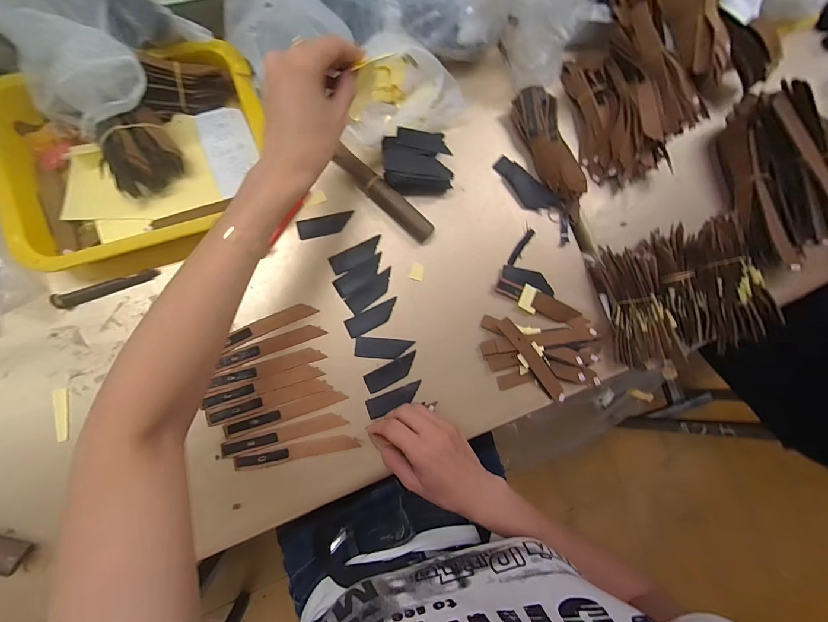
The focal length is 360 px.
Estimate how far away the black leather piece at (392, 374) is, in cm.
41.4
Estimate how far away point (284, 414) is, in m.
0.390
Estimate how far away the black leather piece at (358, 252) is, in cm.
42.3
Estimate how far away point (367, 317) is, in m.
0.416
